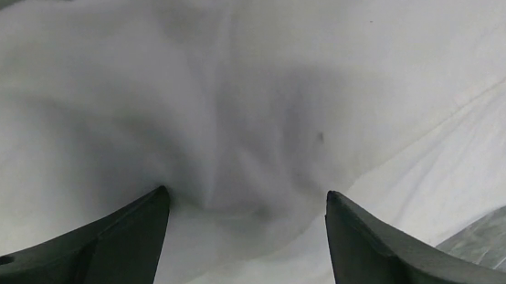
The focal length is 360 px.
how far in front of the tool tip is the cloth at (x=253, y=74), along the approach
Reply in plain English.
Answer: Only counting the approach direction, the cloth is forward of the fingertip plane by 2.9 centimetres.
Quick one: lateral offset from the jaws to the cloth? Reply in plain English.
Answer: The TCP must translate sideways to align with the cloth, by 0.3 centimetres to the right.
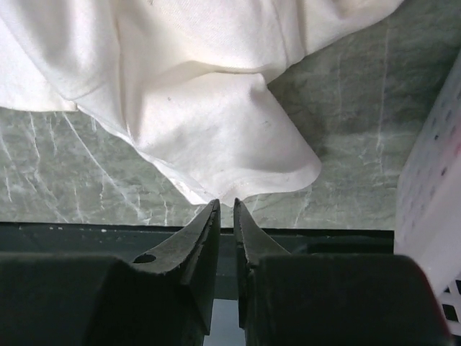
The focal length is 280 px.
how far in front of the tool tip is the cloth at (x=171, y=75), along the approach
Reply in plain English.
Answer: Only counting the approach direction, the cloth is forward of the fingertip plane by 4.2 centimetres.
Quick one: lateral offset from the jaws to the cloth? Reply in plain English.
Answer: The TCP must translate sideways to align with the cloth, by 2.7 centimetres to the left.
